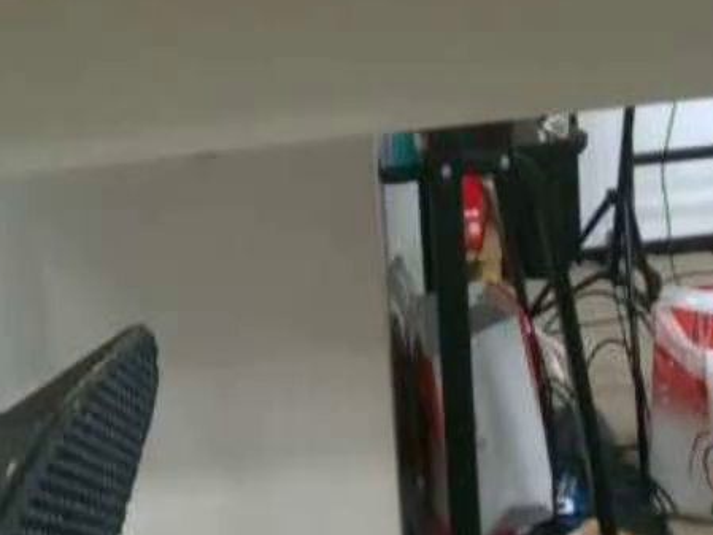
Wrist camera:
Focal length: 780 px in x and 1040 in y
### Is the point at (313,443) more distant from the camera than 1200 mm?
no

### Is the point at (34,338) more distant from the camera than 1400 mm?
no

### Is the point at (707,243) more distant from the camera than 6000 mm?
no

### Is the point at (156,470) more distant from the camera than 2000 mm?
no

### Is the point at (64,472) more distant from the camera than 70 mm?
yes

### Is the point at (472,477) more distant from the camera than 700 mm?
yes

